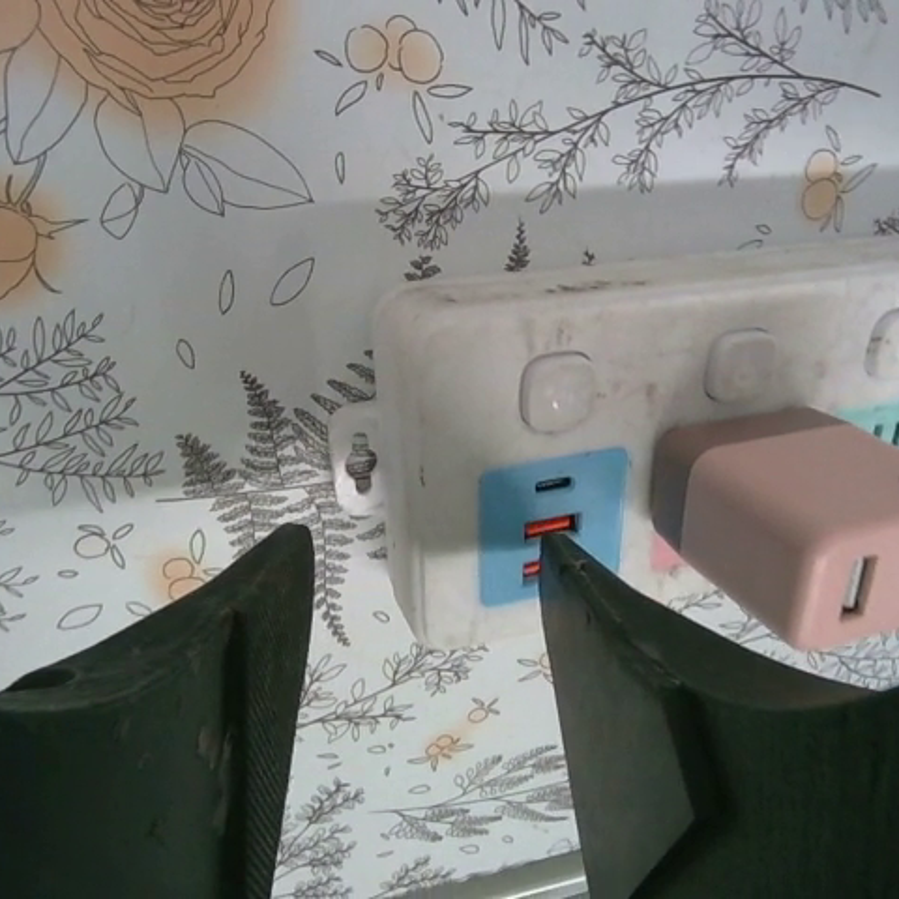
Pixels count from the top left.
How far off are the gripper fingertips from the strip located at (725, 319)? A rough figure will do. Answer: around 76 mm
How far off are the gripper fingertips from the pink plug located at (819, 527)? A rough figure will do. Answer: around 71 mm
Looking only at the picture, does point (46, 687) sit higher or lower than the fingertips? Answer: lower
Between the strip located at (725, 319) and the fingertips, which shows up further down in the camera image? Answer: the fingertips
